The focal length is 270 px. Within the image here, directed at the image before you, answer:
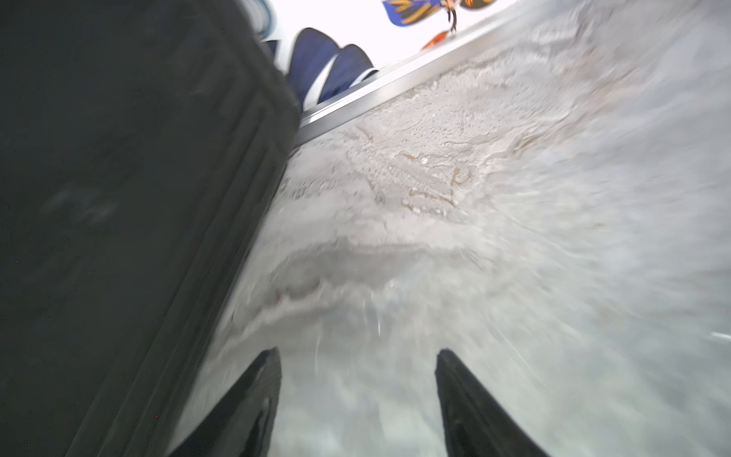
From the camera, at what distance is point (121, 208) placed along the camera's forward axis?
0.126 meters

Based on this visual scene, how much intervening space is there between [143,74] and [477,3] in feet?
0.913

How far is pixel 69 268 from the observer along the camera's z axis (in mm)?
113

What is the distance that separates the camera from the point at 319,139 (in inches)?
9.86

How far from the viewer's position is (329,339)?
19.0cm

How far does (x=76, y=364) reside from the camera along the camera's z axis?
0.404 feet

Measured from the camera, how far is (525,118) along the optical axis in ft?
0.677

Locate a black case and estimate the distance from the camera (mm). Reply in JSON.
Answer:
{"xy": [123, 195], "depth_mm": 125}

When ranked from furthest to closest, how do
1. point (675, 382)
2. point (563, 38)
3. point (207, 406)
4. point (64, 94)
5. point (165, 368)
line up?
point (563, 38)
point (207, 406)
point (165, 368)
point (675, 382)
point (64, 94)

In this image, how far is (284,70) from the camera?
24.6 cm

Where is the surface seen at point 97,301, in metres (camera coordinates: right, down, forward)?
(-0.126, 0.032, 0.125)

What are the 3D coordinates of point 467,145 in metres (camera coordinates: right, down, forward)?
(0.080, -0.061, 0.211)

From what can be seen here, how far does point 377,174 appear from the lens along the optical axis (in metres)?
0.224

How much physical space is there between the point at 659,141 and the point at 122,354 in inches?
13.46

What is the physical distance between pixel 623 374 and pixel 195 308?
0.824 ft

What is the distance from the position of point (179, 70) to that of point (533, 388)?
0.252m

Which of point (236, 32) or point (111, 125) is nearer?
point (111, 125)

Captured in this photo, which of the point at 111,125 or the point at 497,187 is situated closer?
the point at 111,125
